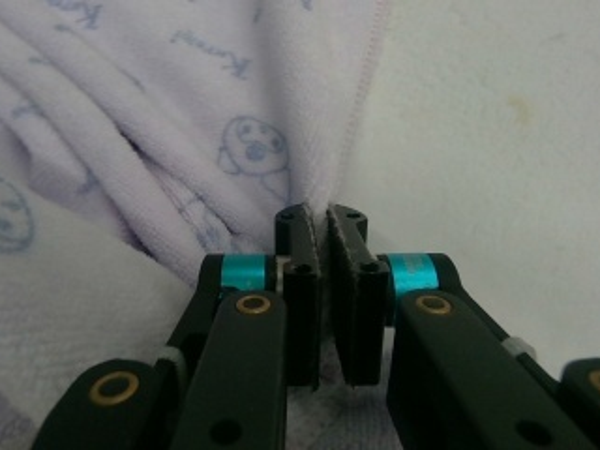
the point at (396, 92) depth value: 13.4 cm.
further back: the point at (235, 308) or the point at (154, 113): The point at (154, 113).
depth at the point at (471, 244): 12.0 cm.
